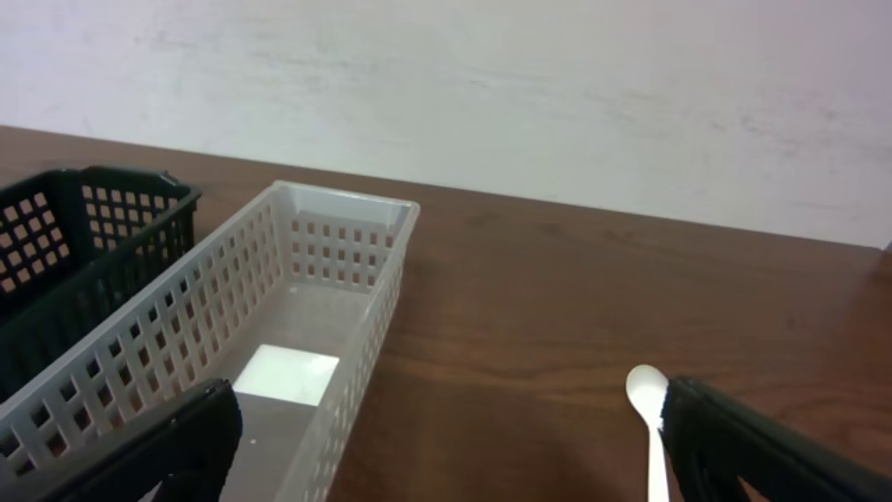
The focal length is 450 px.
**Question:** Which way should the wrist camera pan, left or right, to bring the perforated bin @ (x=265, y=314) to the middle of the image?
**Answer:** left

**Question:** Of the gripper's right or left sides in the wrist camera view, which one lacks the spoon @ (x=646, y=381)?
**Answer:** left

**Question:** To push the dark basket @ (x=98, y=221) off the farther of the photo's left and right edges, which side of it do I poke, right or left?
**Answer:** left

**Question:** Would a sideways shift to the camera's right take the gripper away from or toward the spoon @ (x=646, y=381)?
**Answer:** toward

